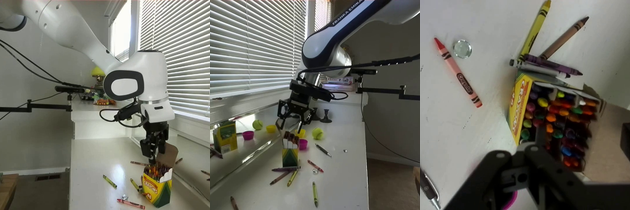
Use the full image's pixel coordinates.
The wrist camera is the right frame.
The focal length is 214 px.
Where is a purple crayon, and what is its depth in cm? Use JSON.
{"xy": [554, 65], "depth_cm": 27.7}
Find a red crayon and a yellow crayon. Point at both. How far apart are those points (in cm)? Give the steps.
Red crayon: at (458, 73), depth ≈ 25.0 cm
Yellow crayon: at (535, 30), depth ≈ 26.2 cm
Difference across the image ≈ 10.5 cm
Depth difference = 26.2 - 25.0 = 1.2 cm
Straight-line distance = √(difference across the image² + depth difference²) = √(10.5² + 1.2²) = 10.6 cm
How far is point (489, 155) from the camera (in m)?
0.112
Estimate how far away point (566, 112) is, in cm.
19.4
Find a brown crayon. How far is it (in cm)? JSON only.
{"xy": [564, 38], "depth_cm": 27.8}
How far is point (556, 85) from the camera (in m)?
0.206
